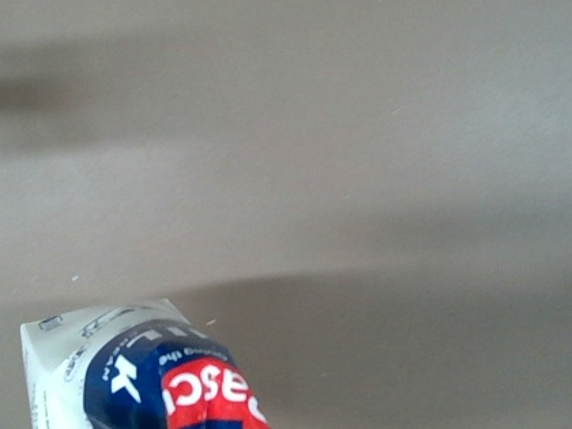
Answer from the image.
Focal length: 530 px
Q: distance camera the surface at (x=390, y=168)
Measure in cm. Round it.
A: 39 centimeters
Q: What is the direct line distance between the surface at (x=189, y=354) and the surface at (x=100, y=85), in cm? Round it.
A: 30 centimeters
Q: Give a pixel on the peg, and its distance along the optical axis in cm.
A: I don't see a peg.
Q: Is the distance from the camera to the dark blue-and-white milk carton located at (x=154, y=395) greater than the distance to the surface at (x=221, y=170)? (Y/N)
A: N
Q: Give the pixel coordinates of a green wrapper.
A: There isn't a green wrapper in this view.
